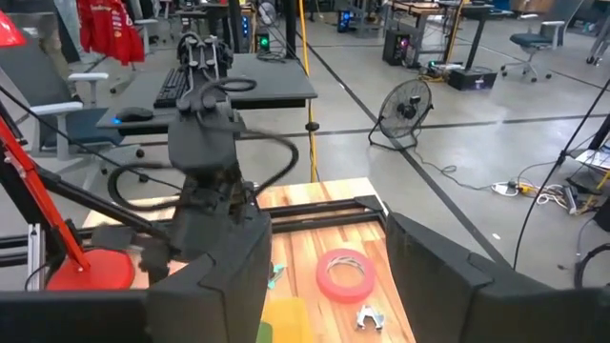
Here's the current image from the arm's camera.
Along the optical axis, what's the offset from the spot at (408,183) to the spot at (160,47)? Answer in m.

2.17m

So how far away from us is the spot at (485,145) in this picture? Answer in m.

2.94m

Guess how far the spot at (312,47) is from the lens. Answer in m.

5.93m

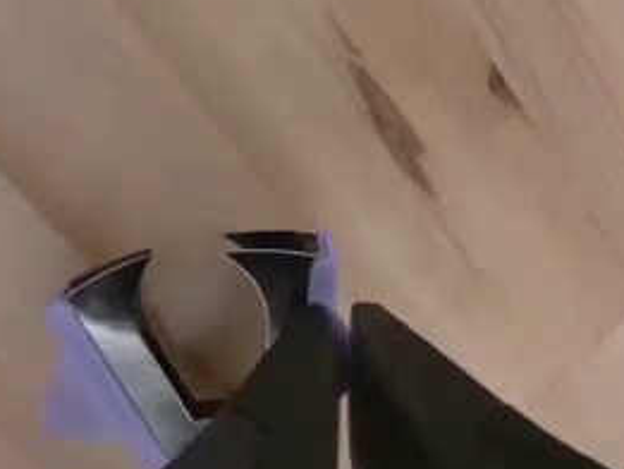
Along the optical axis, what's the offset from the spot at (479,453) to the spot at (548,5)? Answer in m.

0.06m

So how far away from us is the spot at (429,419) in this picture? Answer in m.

0.07m

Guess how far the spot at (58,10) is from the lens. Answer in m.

0.11m

